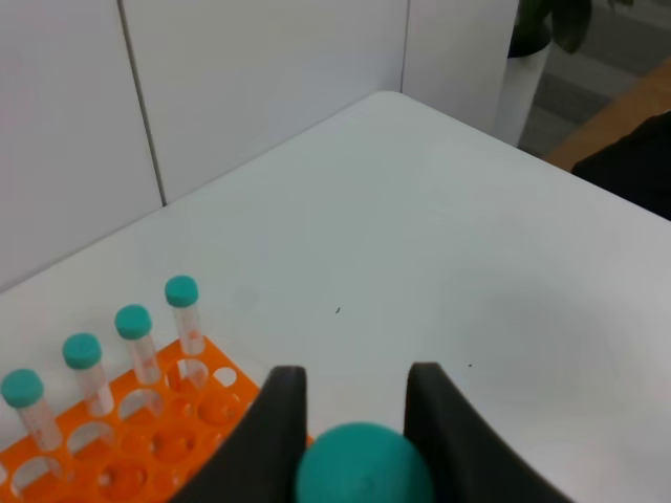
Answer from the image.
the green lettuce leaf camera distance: no green lettuce leaf in this image
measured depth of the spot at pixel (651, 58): 232.3 centimeters
